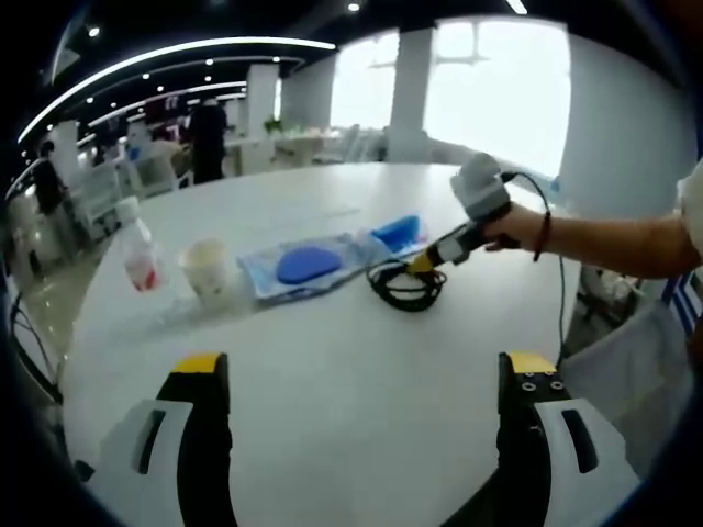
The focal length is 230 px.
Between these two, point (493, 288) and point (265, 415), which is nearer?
point (265, 415)

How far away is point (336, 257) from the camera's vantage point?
1.302 feet

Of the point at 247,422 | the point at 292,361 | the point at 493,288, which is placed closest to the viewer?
the point at 247,422

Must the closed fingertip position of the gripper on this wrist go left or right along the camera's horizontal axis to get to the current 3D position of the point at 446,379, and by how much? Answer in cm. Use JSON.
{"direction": "right", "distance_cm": 9.8}

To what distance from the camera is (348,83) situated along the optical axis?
334.8 cm

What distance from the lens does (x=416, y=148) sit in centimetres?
157.6

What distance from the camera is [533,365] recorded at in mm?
75

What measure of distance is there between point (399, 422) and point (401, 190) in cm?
77.7

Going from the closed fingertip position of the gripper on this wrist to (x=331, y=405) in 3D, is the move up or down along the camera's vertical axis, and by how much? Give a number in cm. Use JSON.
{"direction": "down", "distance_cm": 9.3}

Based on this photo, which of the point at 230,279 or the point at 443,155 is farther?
the point at 443,155

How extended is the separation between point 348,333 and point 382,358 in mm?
54

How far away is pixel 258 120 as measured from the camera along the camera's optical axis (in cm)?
431.0

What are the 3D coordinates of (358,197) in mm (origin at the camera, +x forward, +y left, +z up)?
(716, 7, 190)

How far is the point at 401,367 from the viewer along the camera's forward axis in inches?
9.38

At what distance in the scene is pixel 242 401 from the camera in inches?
7.04

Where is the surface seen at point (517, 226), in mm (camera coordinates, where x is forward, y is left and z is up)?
(237, -192, 38)

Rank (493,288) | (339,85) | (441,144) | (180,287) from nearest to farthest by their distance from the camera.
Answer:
(180,287), (493,288), (441,144), (339,85)

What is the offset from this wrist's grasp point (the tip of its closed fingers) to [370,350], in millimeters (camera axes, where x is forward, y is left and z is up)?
(132, -14, -57)

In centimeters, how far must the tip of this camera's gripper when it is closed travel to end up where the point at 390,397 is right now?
12.6

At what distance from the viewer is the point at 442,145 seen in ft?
7.889

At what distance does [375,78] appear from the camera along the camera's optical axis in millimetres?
2892

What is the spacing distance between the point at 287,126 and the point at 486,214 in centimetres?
366.9

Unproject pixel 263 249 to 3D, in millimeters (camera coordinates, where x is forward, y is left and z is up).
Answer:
(412, 184, 15)

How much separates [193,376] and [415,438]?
196 millimetres

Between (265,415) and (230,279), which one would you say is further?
(230,279)

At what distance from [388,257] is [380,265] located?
1.06 inches

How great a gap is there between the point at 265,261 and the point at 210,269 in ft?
0.403
